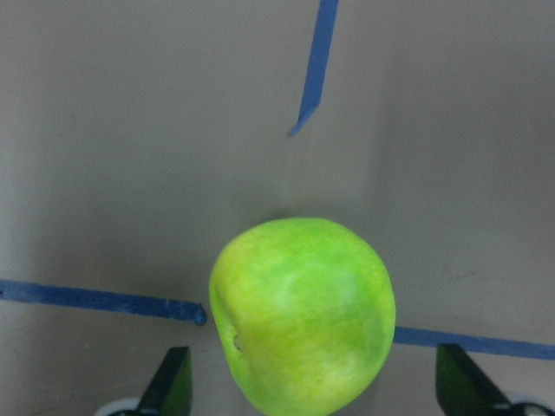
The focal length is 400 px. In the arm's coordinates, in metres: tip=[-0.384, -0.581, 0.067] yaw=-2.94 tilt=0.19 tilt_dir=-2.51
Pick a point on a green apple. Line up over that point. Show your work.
Green apple: pixel (303, 302)
Spot straight below the gripper: (311, 353)
Gap right in the image ≈ -0.004 m
Gap up in the image ≈ 0.023 m
Image right, in the arm's axes = (cos(yaw), sin(yaw)) = (cos(-2.94), sin(-2.94)) = (-0.980, -0.200)
Image up, in the arm's axes = (-sin(yaw), cos(yaw)) = (0.200, -0.980)
Move = gap right * image right + gap up * image up = -0.004 * (-0.980, -0.200) + 0.023 * (0.200, -0.980) = (0.009, -0.022) m
Target = tip + move = (-0.384, -0.581) + (0.009, -0.022) = (-0.375, -0.603) m
Distance to move = sqrt(0.009^2 + (-0.022)^2) = 0.024 m
Already lined up (within 0.02 m)? 0.024 >= 0.02, so no
